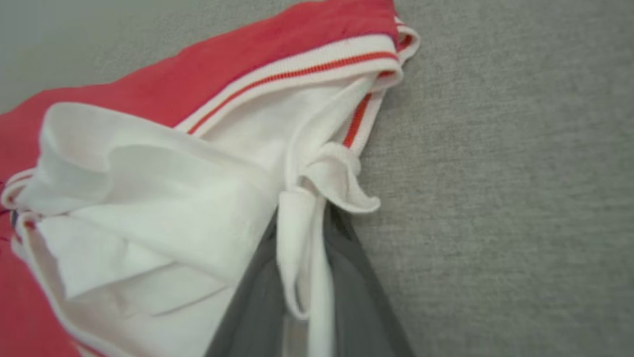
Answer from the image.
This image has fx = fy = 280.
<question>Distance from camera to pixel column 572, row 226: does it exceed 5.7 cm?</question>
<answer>Yes.</answer>
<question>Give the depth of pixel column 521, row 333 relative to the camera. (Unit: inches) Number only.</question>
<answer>2.8</answer>
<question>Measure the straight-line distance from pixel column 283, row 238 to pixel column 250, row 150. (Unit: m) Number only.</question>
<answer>0.043</answer>
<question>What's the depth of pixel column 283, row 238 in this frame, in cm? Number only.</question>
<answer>7.6</answer>
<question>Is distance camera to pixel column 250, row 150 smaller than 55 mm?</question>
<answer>No.</answer>
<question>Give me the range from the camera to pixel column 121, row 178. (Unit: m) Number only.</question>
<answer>0.091</answer>
